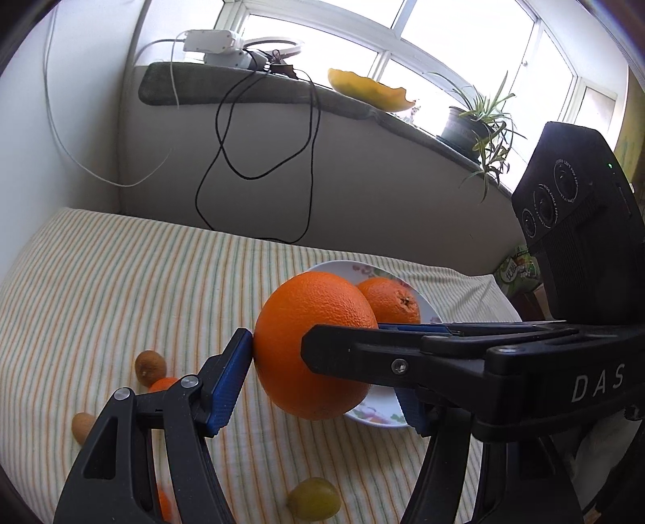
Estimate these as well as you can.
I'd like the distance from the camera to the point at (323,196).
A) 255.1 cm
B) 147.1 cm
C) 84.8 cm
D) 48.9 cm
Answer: D) 48.9 cm
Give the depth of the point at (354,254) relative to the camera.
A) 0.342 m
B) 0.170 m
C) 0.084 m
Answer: A) 0.342 m
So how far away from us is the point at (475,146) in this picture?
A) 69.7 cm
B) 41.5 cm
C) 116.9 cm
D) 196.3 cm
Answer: B) 41.5 cm
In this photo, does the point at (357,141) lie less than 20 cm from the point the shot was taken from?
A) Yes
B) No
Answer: B) No
